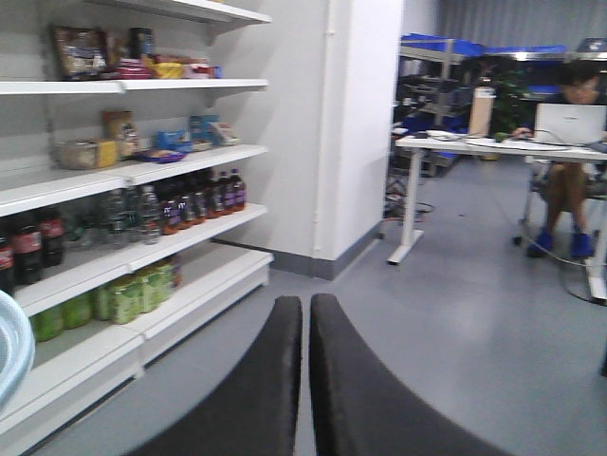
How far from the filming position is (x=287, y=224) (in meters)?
2.364

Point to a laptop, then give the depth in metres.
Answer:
(569, 123), 2.540 metres

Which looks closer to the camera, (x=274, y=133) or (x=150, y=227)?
(x=150, y=227)

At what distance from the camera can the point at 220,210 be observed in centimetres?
208.9

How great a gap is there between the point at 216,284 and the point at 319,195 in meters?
0.642

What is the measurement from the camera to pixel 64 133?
61.36 inches

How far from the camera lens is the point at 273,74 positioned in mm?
2195

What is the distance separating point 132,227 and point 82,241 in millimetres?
167

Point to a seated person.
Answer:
(577, 84)

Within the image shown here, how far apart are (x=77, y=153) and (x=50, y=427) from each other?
0.804 meters

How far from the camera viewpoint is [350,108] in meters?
2.271

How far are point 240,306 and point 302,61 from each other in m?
1.128

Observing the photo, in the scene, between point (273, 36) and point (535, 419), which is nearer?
point (535, 419)

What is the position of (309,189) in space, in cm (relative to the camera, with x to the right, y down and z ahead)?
(4.5, -11.1, 225.4)

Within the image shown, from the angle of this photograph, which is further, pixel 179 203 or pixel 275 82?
pixel 275 82

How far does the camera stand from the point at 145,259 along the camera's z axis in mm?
1583

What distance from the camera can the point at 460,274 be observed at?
2535 millimetres

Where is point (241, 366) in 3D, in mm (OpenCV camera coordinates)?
(-10, 27, 83)

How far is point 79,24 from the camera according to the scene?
150.7 cm
